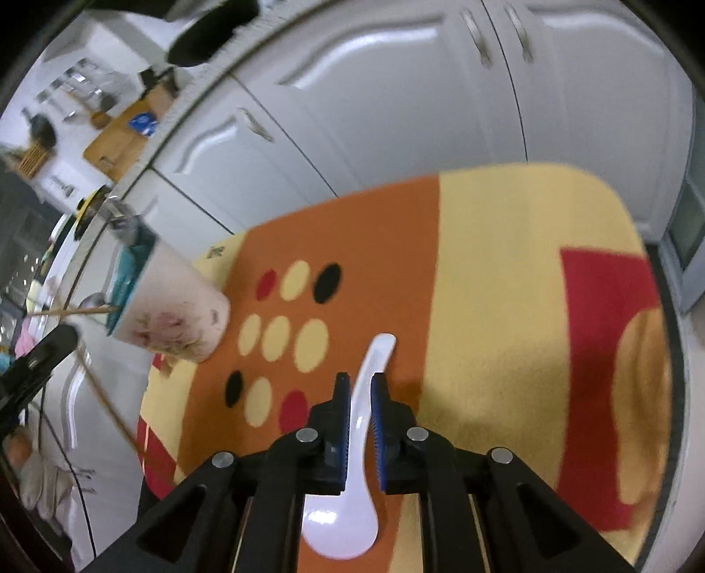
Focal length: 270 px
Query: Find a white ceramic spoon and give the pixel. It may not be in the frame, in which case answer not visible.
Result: (x=353, y=481)
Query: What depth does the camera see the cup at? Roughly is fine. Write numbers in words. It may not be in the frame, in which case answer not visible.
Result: two hundred sixteen millimetres
